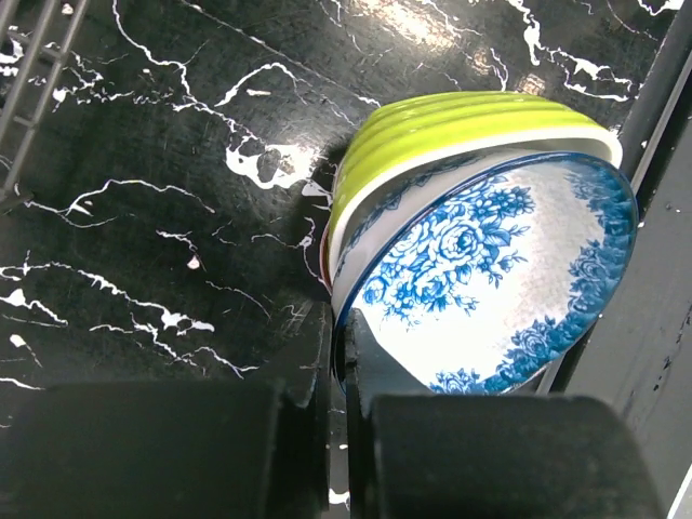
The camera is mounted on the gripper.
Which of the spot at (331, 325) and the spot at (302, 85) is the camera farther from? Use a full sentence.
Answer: Given the spot at (331, 325) and the spot at (302, 85), the farther one from the lens is the spot at (302, 85).
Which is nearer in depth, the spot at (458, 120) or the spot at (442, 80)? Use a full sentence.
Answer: Depth-wise, of the spot at (458, 120) and the spot at (442, 80), the nearer is the spot at (458, 120).
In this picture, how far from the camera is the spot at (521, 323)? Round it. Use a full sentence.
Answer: The spot at (521, 323) sits 18 cm from the camera.
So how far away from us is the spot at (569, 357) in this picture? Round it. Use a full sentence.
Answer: From the viewpoint of this photo, the spot at (569, 357) is 27 cm away.
